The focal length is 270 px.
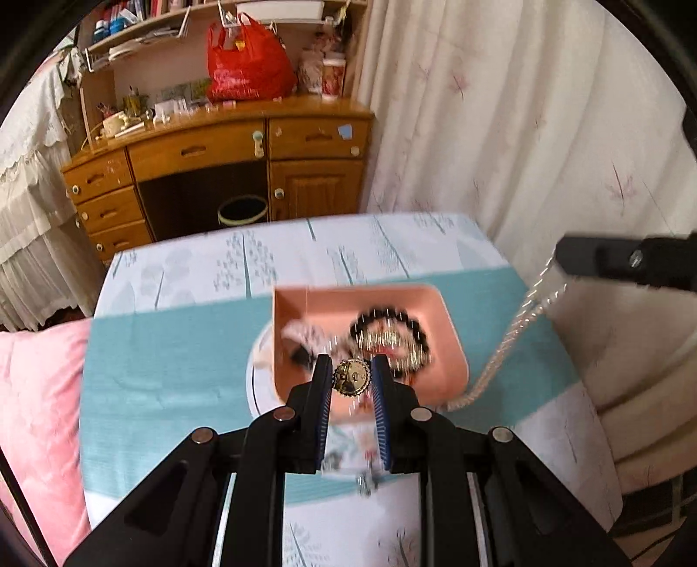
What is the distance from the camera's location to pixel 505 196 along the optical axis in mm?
427

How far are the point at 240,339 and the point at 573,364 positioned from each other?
1.608ft

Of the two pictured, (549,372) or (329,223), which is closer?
(549,372)

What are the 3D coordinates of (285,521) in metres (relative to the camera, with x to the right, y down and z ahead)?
(-0.053, 0.191, 0.163)

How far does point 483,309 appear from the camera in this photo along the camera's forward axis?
0.338 metres

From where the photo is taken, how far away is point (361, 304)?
29.4cm

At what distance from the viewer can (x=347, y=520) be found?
0.170 meters

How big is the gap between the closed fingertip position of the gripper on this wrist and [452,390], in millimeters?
151

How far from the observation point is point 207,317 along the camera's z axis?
0.280m

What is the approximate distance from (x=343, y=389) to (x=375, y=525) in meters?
0.163

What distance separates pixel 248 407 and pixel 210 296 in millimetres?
146

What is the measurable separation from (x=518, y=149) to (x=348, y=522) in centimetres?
57.9

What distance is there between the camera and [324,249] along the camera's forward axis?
37.1cm

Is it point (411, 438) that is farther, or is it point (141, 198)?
point (141, 198)

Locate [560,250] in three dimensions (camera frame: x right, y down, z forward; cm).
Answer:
(9.7, -2.0, 9.2)

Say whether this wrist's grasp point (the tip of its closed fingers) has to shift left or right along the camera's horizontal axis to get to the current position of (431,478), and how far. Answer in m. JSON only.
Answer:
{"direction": "right", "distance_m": 0.020}

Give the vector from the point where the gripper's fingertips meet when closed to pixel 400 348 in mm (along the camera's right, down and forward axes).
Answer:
(55, 19, 140)

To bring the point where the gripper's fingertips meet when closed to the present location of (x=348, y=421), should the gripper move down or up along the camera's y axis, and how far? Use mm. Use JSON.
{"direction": "down", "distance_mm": 74}

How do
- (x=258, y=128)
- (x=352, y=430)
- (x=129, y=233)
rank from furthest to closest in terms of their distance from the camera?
(x=129, y=233) > (x=258, y=128) > (x=352, y=430)

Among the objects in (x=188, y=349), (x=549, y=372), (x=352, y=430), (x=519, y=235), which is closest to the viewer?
(x=352, y=430)

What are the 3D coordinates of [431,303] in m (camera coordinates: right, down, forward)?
(0.095, 0.009, 0.294)

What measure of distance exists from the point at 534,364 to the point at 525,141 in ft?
1.214

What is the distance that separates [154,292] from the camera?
0.947 ft

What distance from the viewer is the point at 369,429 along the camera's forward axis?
228 millimetres

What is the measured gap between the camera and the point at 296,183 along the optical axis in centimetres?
87.1

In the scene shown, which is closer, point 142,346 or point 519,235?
point 142,346

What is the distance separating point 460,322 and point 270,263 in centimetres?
25.7
